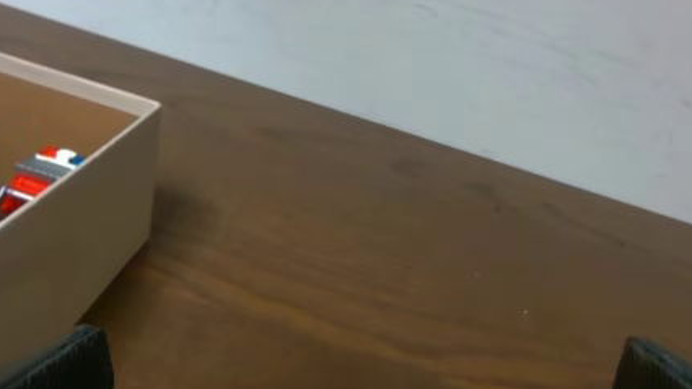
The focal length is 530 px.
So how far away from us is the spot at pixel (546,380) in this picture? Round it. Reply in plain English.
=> From the lens, the spot at pixel (546,380) is about 0.34 m away.
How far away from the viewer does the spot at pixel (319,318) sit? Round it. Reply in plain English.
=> The distance between the lens and the spot at pixel (319,318) is 0.34 m.
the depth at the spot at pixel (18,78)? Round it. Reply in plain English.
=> The distance from the camera to the spot at pixel (18,78) is 0.30 m.
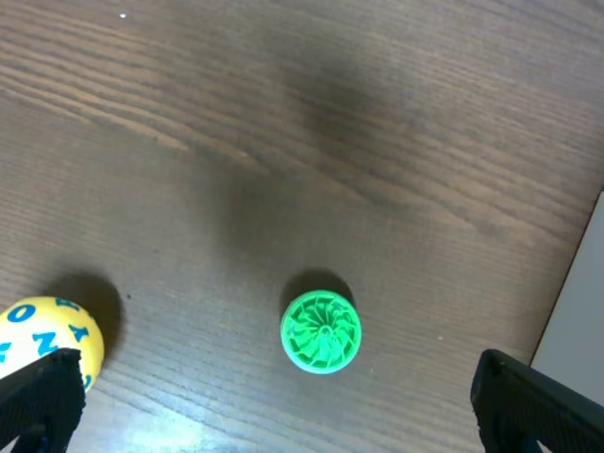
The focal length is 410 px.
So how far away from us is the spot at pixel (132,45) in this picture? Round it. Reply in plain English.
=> From the lens, the spot at pixel (132,45) is about 0.31 m away.
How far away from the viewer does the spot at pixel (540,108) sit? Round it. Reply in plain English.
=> The distance between the lens and the spot at pixel (540,108) is 0.34 m.
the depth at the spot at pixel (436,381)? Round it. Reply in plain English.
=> The distance from the camera to the spot at pixel (436,381) is 0.29 m.
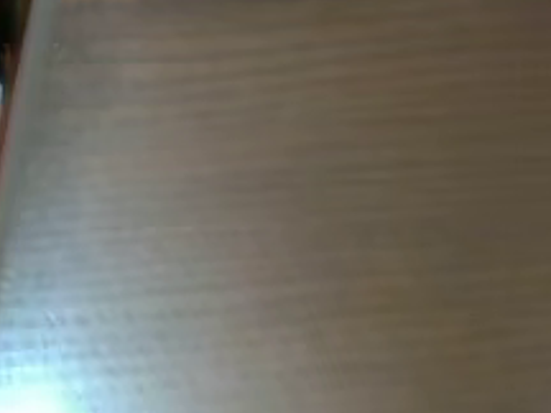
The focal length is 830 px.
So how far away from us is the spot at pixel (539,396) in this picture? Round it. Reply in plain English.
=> From the lens, the spot at pixel (539,396) is about 0.26 m away.
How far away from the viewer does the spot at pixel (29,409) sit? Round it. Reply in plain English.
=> The distance between the lens and the spot at pixel (29,409) is 0.21 m.
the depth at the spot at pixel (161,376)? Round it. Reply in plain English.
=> The distance from the camera to the spot at pixel (161,376) is 0.22 m.
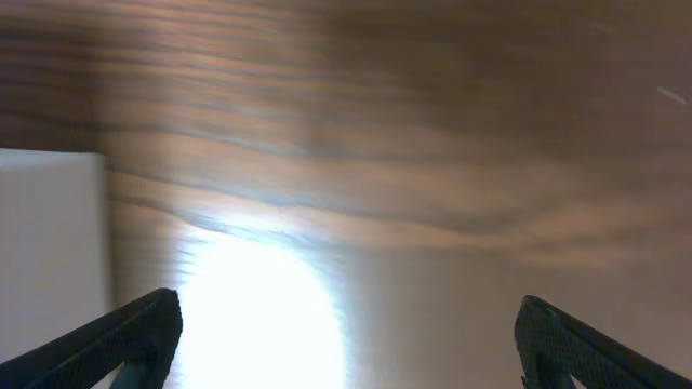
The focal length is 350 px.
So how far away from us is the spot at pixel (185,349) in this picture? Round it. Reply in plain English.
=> From the lens, the spot at pixel (185,349) is about 0.19 m away.
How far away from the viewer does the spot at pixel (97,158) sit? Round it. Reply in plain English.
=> The distance between the lens and the spot at pixel (97,158) is 0.17 m.
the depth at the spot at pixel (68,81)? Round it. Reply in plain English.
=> The distance from the camera to the spot at pixel (68,81) is 0.17 m.
